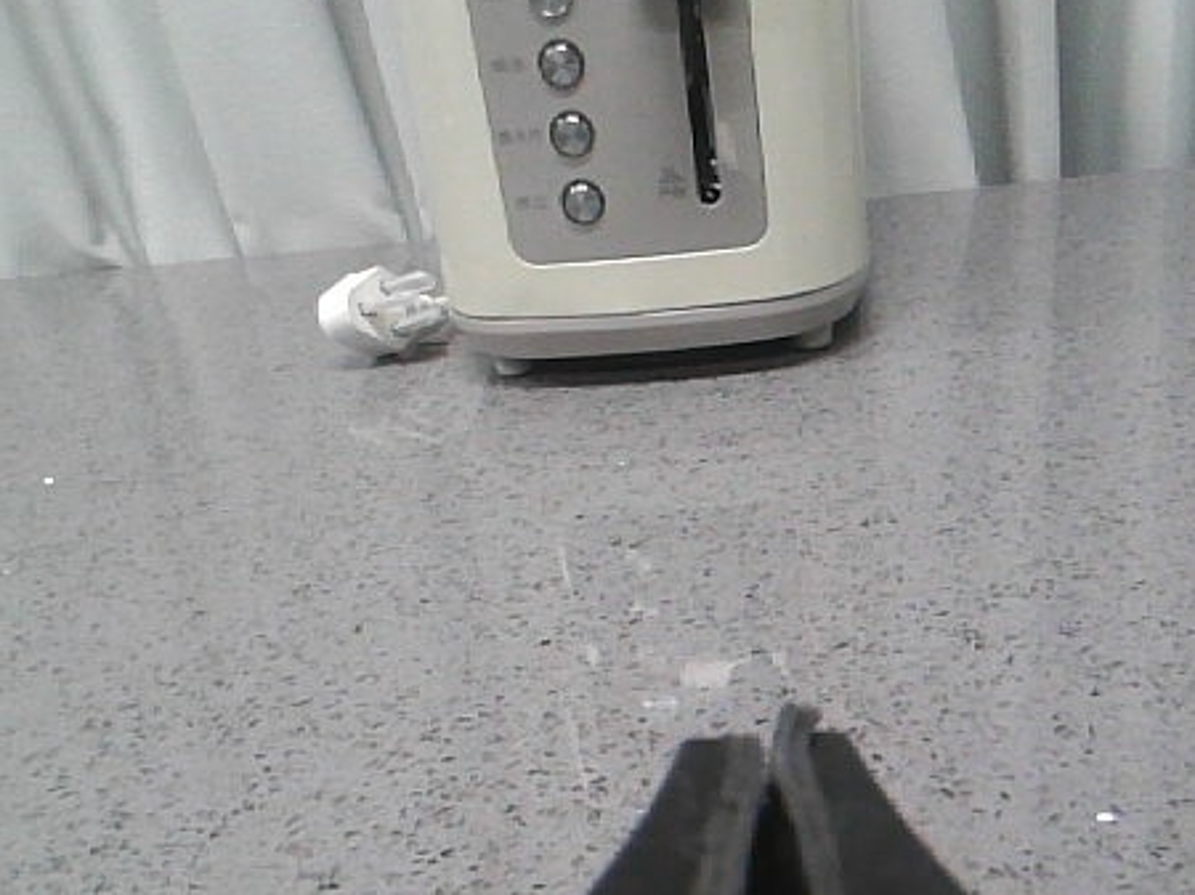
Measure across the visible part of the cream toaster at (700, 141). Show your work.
True span ~ 13.9 cm
Opposite edges: (427, 157), (859, 132)
Apparent span = sqrt((859 - 427)**2 + (157 - 132)**2) = 433 px
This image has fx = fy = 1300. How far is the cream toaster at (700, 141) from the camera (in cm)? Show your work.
Depth = focal length * true span / apparent span = 1300 * 13.9 / 433 = 41.7 cm
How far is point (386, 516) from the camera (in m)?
0.367
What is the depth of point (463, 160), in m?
0.412
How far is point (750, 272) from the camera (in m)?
0.422
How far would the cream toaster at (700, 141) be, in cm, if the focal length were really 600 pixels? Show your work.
Depth = focal length * true span / apparent span = 600 * 13.9 / 433 = 19.3 cm
